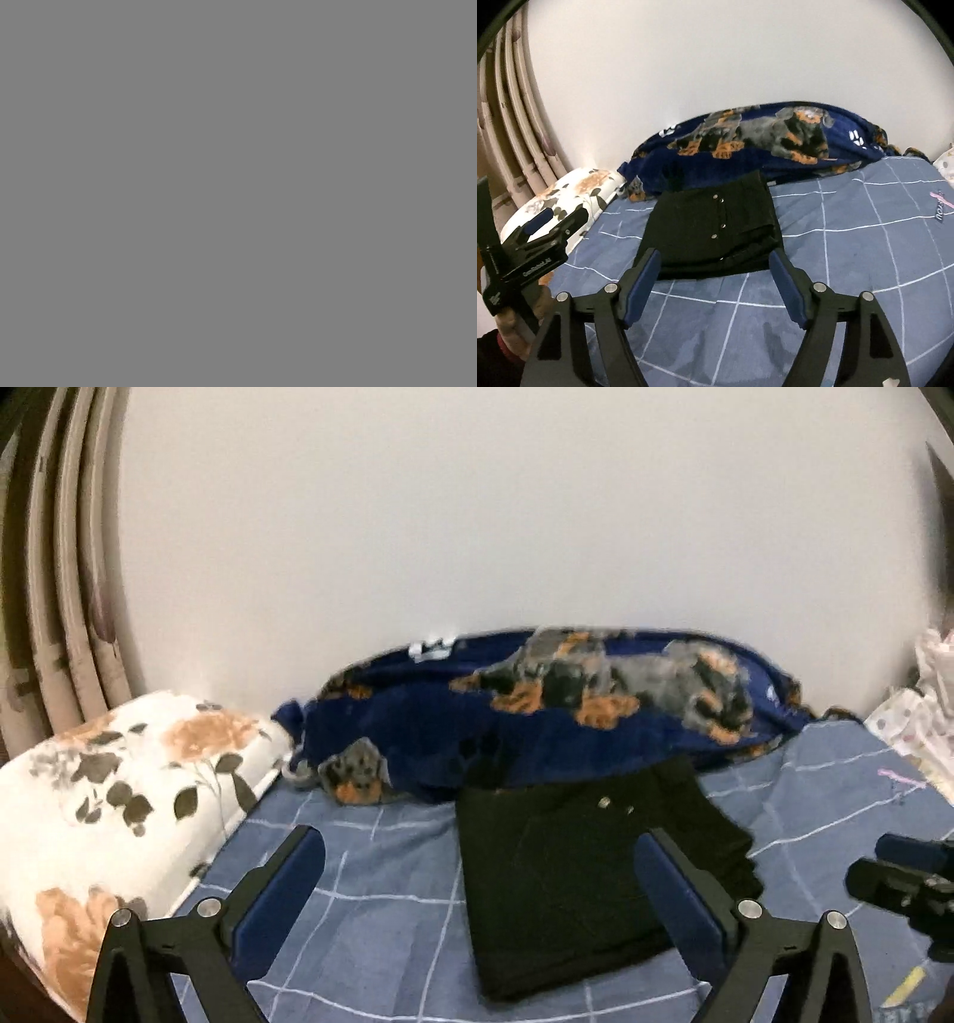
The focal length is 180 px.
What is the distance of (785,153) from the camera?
0.375 meters

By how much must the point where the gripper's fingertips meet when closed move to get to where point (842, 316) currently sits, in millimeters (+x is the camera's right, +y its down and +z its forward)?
(58, 16, -73)

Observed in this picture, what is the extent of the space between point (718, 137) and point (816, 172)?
26.1cm

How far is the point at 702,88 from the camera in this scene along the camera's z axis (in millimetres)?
497

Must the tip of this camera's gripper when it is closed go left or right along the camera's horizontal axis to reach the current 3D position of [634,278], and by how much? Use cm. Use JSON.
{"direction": "left", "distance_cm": 4.3}

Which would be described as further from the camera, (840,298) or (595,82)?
(595,82)

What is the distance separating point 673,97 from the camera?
0.536 meters

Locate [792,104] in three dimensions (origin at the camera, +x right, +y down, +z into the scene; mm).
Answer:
(217, -276, 428)

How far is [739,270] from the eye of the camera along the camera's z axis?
0.879 feet

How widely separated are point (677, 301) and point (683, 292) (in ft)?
0.062

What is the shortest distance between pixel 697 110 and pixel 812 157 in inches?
15.30

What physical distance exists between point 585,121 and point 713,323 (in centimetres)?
94.0

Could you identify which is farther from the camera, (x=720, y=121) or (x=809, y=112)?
(x=720, y=121)

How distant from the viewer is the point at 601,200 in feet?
2.002

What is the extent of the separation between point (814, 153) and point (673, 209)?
13.46 inches

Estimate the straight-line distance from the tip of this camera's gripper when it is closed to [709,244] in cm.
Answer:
16.9

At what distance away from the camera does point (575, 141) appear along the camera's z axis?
2.423ft

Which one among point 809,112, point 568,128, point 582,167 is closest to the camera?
point 809,112

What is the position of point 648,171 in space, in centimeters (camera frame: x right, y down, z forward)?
(-20.4, -9.3, 52.8)

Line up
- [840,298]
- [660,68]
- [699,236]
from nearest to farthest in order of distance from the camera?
1. [840,298]
2. [699,236]
3. [660,68]

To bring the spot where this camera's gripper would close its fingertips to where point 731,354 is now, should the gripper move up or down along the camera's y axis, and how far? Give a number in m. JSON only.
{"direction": "down", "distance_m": 0.157}

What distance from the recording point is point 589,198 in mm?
581

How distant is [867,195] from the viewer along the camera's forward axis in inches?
11.48

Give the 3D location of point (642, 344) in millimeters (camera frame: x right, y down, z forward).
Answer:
(-114, 225, 207)

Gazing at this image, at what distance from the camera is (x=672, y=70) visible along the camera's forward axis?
0.472 metres

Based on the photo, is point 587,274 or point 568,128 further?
point 568,128

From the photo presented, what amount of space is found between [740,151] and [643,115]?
42.8 cm
